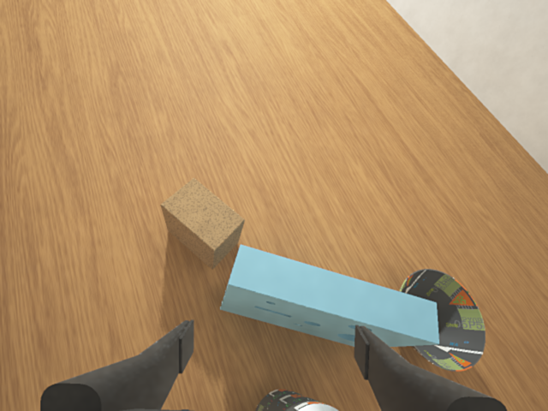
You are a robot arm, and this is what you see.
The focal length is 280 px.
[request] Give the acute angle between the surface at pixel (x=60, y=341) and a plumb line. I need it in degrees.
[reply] 90°
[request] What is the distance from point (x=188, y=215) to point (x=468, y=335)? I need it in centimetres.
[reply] 37 centimeters
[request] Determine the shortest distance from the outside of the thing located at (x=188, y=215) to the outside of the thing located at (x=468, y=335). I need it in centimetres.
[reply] 21 centimeters
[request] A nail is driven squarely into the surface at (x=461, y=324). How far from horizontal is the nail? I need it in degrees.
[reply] 29°
